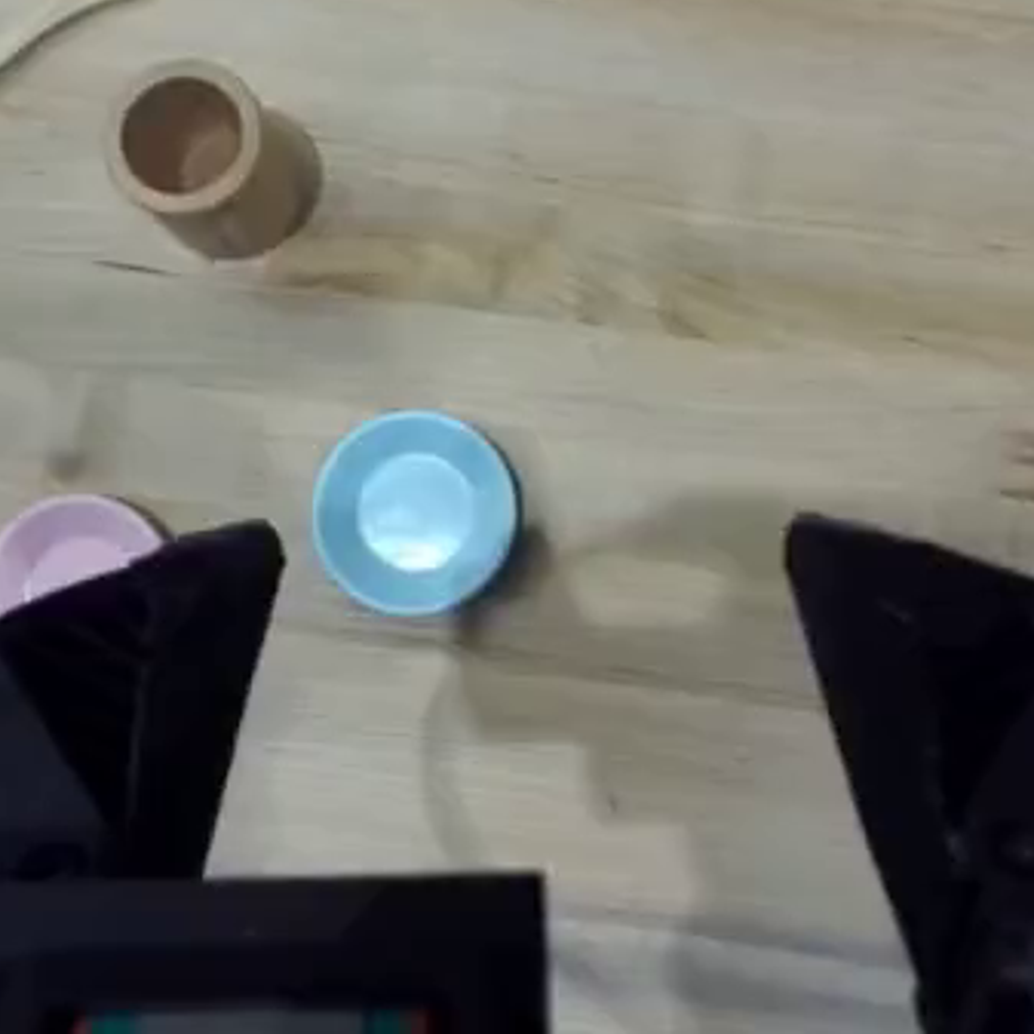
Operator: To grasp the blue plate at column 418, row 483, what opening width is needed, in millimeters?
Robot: 78 millimeters wide.
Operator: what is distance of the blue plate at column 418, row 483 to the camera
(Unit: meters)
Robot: Around 0.433 meters.
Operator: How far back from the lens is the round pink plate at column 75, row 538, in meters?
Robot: Depth: 0.438 meters.
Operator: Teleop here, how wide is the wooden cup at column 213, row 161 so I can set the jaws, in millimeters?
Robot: Approximately 54 millimeters.
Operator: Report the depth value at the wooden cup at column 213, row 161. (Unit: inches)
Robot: Around 17.0 inches.
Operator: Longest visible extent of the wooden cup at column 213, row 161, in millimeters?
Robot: Looks like 77 millimeters.
